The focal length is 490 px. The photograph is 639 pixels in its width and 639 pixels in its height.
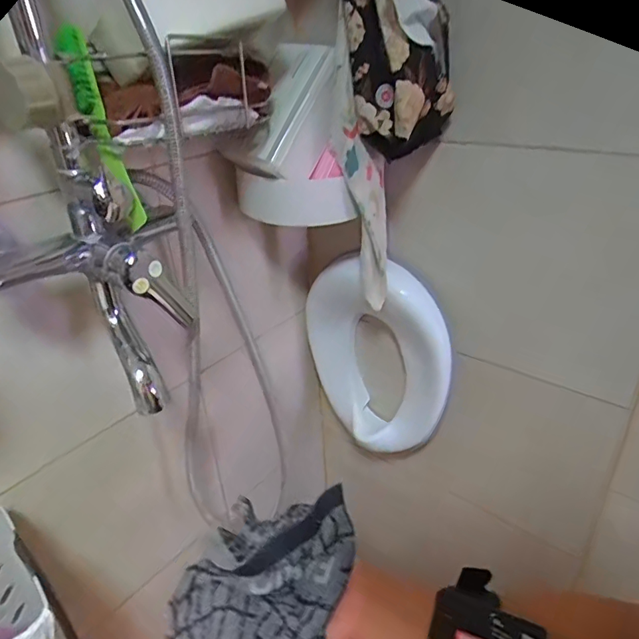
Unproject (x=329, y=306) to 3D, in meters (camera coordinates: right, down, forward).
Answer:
(0.014, -0.019, 0.734)

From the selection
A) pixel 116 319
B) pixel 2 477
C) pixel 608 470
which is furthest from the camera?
pixel 608 470

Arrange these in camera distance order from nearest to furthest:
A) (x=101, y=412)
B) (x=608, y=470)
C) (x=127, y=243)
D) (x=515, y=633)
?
(x=515, y=633) < (x=127, y=243) < (x=101, y=412) < (x=608, y=470)

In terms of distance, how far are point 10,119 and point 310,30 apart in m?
0.32

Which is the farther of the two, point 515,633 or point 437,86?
point 437,86

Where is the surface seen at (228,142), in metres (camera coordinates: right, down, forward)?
(-0.106, -0.205, 0.570)

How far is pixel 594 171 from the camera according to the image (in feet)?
1.59

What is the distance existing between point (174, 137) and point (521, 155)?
32.6 cm

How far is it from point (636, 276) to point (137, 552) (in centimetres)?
81.4

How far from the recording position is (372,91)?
475 mm

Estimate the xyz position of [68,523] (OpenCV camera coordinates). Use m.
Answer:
(-0.316, 0.257, 0.620)

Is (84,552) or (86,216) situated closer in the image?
(86,216)

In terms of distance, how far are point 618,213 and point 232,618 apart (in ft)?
1.90

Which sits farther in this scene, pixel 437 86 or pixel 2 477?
pixel 2 477

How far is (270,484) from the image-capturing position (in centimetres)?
79.0

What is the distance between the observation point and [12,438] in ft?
1.78

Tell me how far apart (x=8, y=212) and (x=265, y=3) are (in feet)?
0.98

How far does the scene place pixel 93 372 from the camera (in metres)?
0.59

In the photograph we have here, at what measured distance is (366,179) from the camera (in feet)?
1.77

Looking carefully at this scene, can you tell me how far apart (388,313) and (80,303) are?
38.3 cm

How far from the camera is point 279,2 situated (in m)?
0.45

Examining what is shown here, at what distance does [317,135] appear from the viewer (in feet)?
1.74

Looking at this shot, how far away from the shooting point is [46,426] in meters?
0.57
